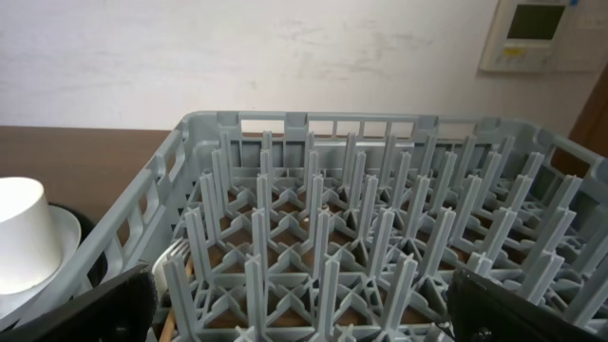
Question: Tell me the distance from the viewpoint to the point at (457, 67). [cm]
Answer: Approximately 57.7 cm.

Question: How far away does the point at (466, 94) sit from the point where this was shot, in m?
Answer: Approximately 0.603 m.

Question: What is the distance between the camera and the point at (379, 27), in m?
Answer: Approximately 0.540 m.

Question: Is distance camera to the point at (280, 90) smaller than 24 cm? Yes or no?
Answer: No.

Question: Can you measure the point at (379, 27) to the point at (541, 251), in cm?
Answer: Approximately 41.8 cm.

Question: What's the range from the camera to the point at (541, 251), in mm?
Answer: Approximately 321 mm.

